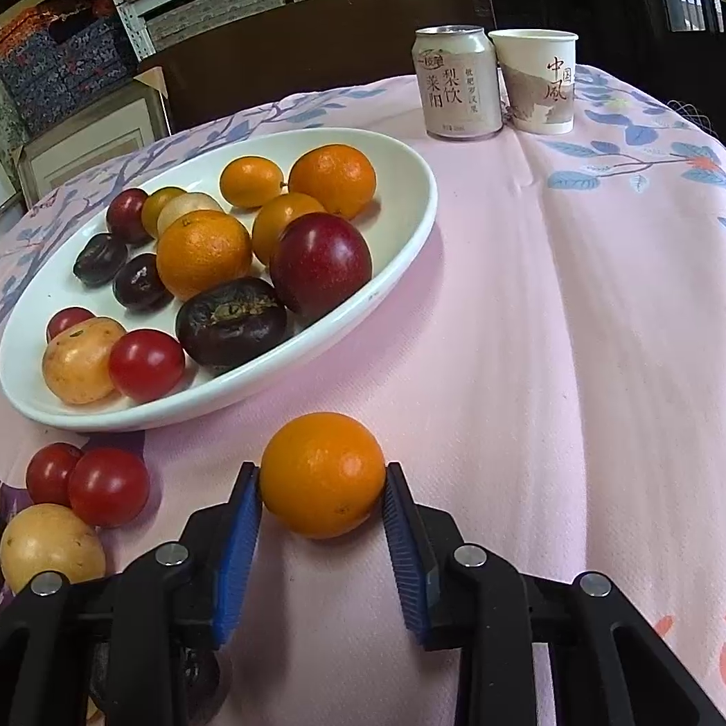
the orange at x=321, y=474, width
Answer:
33mm
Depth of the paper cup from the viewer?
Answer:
Estimated at 219mm.
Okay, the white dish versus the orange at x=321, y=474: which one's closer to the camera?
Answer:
The orange, I think.
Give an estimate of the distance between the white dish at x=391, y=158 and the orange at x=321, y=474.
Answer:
Roughly 188mm.
